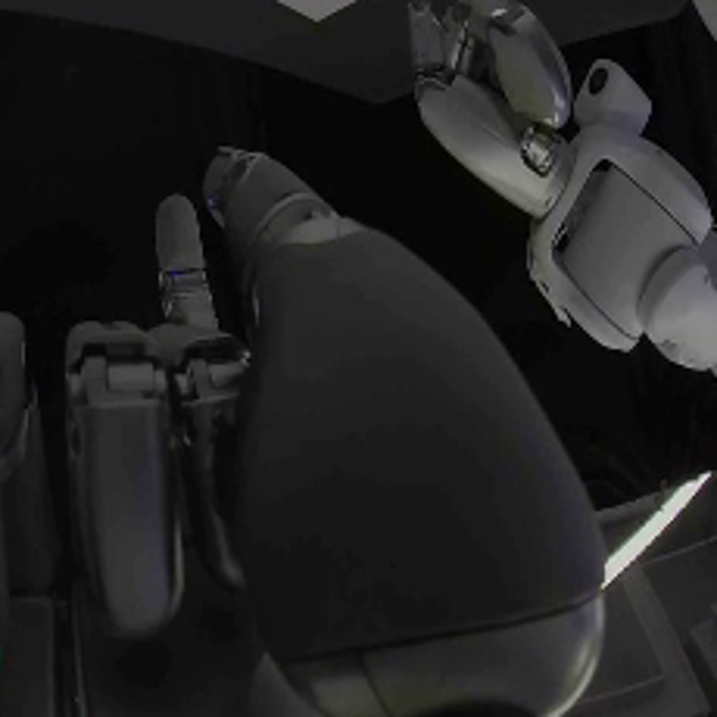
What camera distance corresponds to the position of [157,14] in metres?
0.29

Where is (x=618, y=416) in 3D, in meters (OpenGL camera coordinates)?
(0.751, -0.150, -1.103)

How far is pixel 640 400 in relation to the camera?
1.09 meters

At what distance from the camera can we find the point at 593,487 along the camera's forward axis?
1.19 m

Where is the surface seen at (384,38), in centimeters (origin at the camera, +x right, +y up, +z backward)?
(4.7, 34.2, -49.9)

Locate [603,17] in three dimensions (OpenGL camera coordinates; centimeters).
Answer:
(40.1, 39.9, -50.7)

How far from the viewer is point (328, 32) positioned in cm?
44.1

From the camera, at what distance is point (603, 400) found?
1084 millimetres

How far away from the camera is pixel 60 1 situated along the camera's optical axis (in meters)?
0.22

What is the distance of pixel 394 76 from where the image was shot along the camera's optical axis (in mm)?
677

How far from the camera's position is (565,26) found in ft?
1.75

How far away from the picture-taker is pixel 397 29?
475 millimetres
